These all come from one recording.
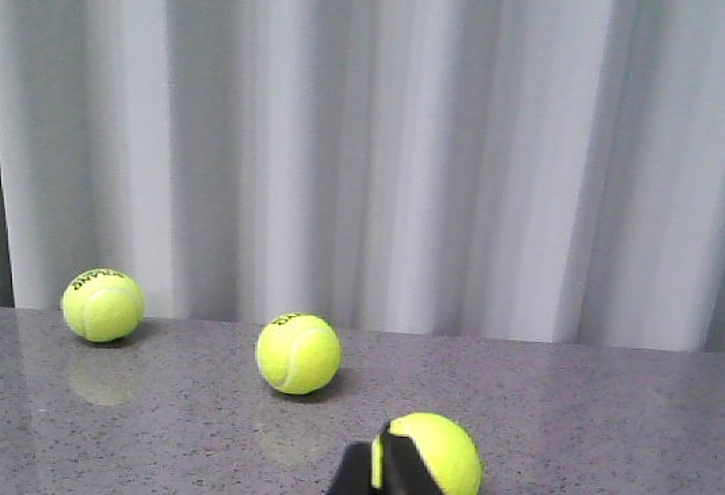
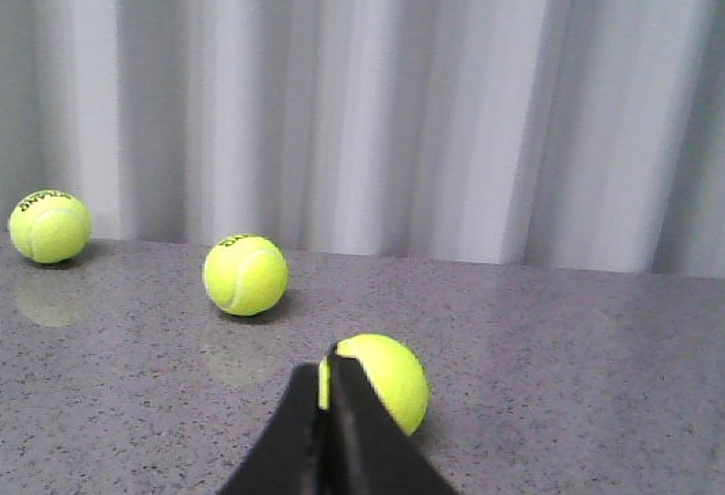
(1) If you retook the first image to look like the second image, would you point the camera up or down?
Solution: down
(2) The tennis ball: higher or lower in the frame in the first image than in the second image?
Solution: lower
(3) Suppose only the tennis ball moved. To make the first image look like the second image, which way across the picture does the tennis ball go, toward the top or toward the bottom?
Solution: toward the top
